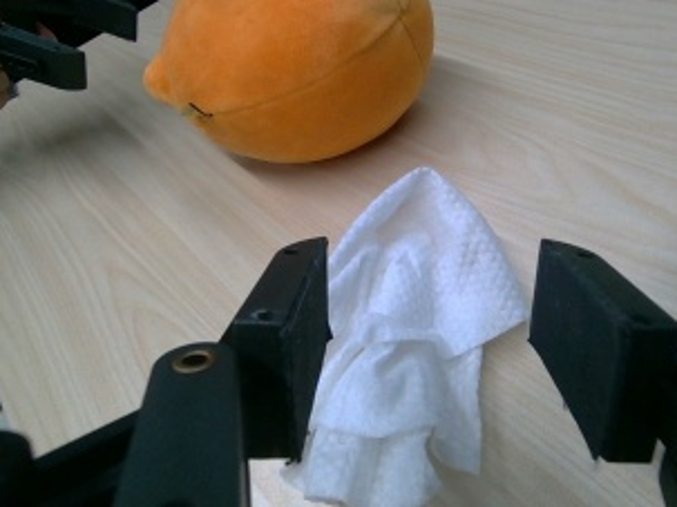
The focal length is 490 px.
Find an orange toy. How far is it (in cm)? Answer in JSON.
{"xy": [291, 65], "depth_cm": 20.8}
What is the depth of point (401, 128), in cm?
27.2
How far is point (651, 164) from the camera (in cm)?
21.1
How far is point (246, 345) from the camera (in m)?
0.072
